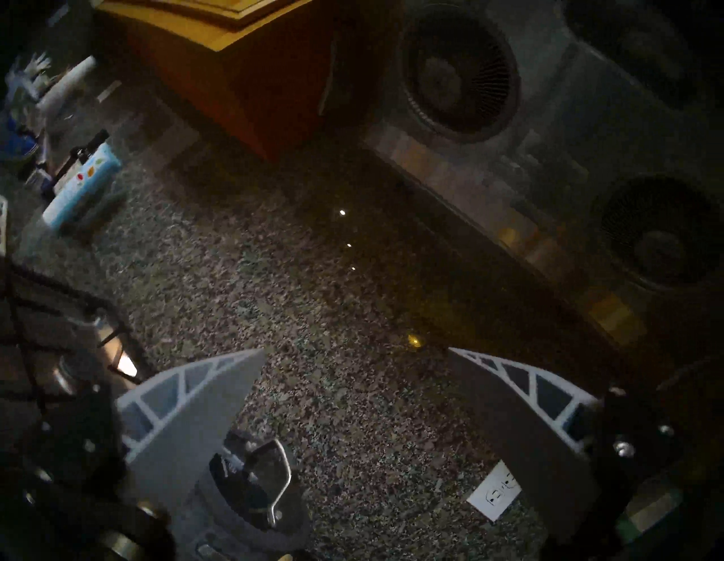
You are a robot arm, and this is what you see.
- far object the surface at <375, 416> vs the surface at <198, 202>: the surface at <198, 202>
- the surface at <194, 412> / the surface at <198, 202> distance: 0.650m
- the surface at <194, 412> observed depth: 0.066m
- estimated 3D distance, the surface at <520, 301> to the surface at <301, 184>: 0.506m
